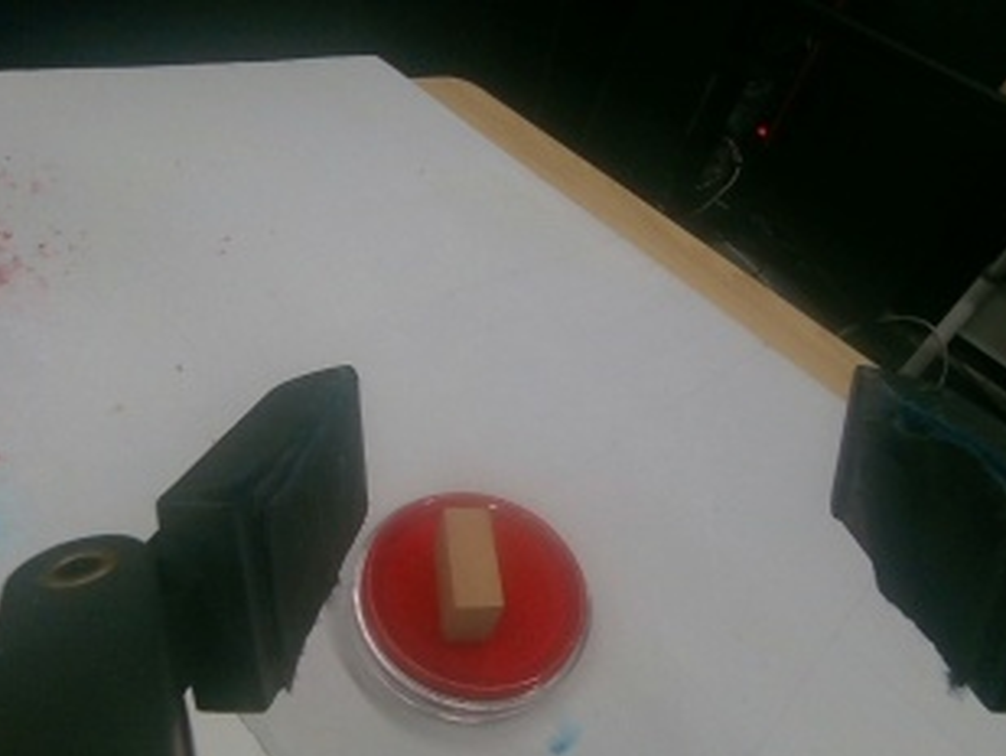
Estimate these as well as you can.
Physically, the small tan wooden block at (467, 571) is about 4.0 cm in length.
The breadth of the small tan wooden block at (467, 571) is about 1.8 cm.
